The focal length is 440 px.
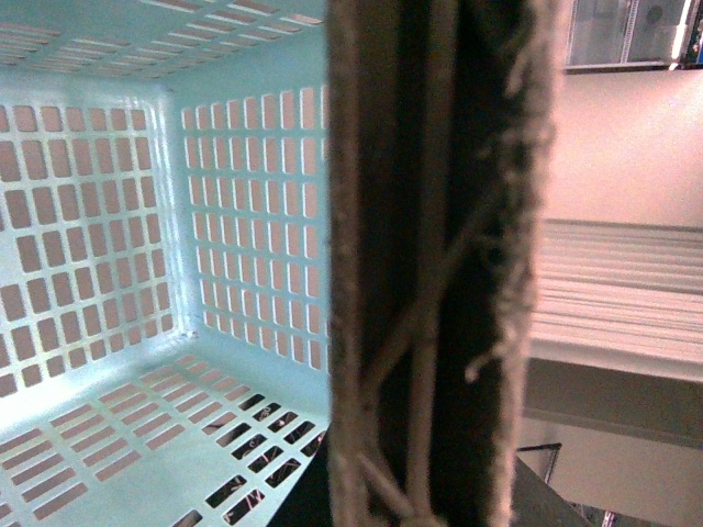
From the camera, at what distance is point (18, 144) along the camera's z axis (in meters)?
0.250

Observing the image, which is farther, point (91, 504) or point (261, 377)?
point (261, 377)

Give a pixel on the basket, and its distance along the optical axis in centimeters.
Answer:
[166,220], 33.2 centimeters

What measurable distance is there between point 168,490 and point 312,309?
13.3 centimetres

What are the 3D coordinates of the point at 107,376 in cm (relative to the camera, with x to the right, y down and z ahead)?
(-17.8, 7.8, 31.7)

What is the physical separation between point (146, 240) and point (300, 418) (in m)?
0.172

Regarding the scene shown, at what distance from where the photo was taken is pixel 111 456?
0.852 ft

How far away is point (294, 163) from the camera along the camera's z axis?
27.0 cm

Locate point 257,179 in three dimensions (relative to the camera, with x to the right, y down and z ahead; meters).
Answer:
(-0.062, -0.059, 0.289)

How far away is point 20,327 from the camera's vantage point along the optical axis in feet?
0.887

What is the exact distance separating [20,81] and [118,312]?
157 mm

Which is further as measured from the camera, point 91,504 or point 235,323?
point 235,323

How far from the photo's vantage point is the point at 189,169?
12.55 inches

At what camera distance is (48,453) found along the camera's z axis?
0.850ft

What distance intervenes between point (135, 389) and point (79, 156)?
163mm

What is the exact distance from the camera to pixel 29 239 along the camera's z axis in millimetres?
264

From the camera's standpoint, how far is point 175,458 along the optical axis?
260 millimetres
